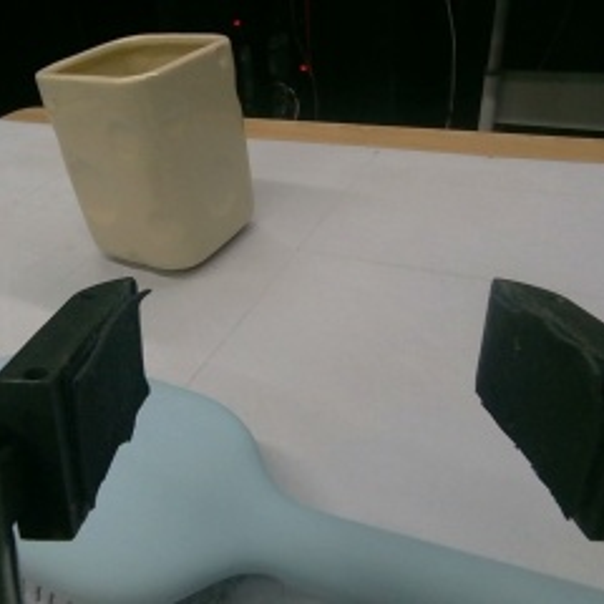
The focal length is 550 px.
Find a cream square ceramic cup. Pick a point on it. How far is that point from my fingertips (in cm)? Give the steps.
Where the fingertips would meet: at (311, 333), depth ≈ 11.2 cm
Cream square ceramic cup: at (142, 101), depth ≈ 24.0 cm
Ahead = object depth - fingertip depth = 24.0 - 11.2 = 12.8 cm
Right of the fingertips ≈ -6.4 cm
Down from the fingertips ≈ -9.4 cm
Straight-line distance = √(ahead² + right² + down²) = √(12.8² + (-6.4)² + (-9.4)²) = 17.1 cm
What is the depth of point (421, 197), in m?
0.340
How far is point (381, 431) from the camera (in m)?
0.202
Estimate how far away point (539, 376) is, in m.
0.084
